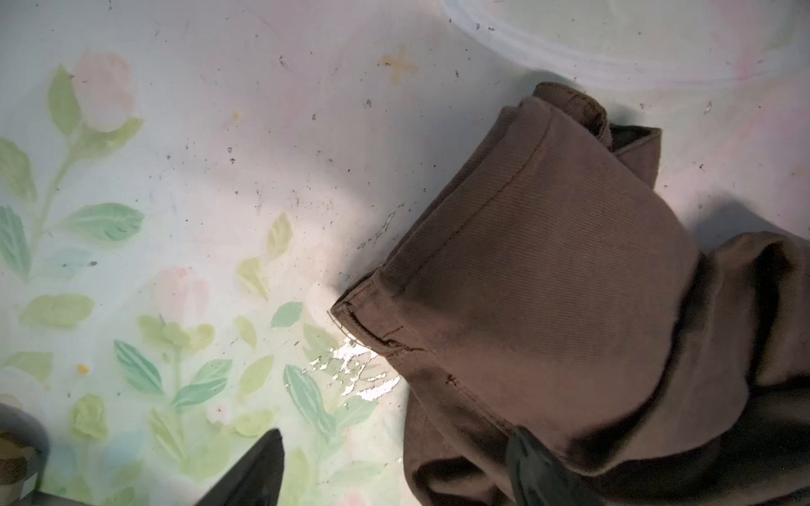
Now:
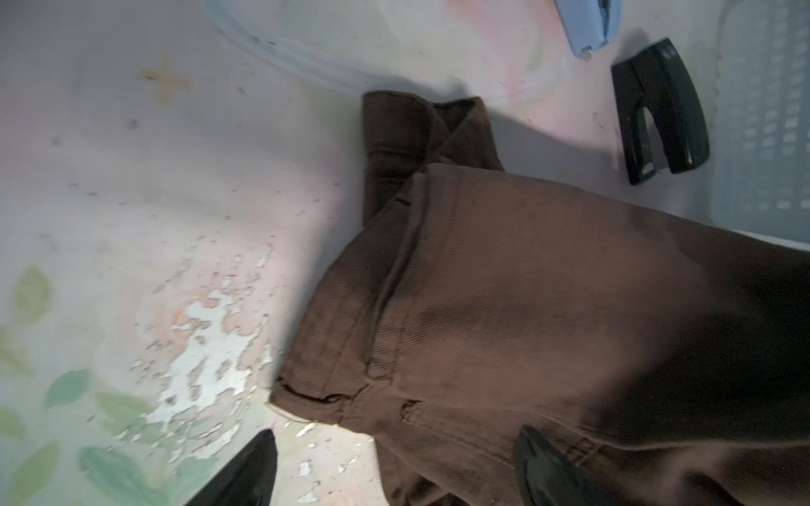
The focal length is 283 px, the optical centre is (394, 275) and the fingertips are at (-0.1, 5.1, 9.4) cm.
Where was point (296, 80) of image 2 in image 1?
[507, 64]
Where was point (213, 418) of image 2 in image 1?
[380, 367]
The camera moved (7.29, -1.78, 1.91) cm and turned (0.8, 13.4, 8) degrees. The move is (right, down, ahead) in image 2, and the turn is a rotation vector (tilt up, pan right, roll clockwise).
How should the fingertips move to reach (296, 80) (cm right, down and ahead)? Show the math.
Same point in image 1: (507, 64)
Lens distortion: small
Corrected for the turn = (507, 64) rotated by (-0.8, -13.4, -8) degrees = (407, 72)
Parallax in x = 407 - 296 = 111 px
Pixels from centre = 407 - 394 = 13 px
Depth = (focal length · move right - pixels from centre · move ahead) / parallax = (283 · 7.29 - 13 · 1.91) / 111 = (2063.07 - 24.83) / 111 = 2038.24 / 111 = 18.4 cm
Right of the camera ≈ -6.3 cm
Down from the camera ≈ -11.9 cm
From the fingertips = (right, down, depth) - fingertips = (-6.3, -11.9, 18.4) - (-0.1, 5.1, 9.4) = (-6.2, -17.0, 9.0) cm
Between the fingers? no
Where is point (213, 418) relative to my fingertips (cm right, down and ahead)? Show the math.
Same point in image 1: (380, 367)
Lens distortion: small
Corrected for the turn = (380, 367) rotated by (-0.8, -13.4, -8) degrees = (326, 381)
Parallax in x = 326 - 213 = 113 px
Pixels from centre = 326 - 394 = -68 px
Depth = (focal length · move right - pixels from centre · move ahead) / parallax = (283 · 7.29 - (-68) · 1.91) / 113 = (2063.07 - (-129.88)) / 113 = 2192.95 / 113 = 19.4 cm
Right of the camera ≈ -12.3 cm
Down from the camera ≈ 9.1 cm
From the fingertips = (right, down, depth) - fingertips = (-12.3, 9.1, 19.4) - (-0.1, 5.1, 9.4) = (-12.2, 4.0, 10.0) cm
Between the fingers? no
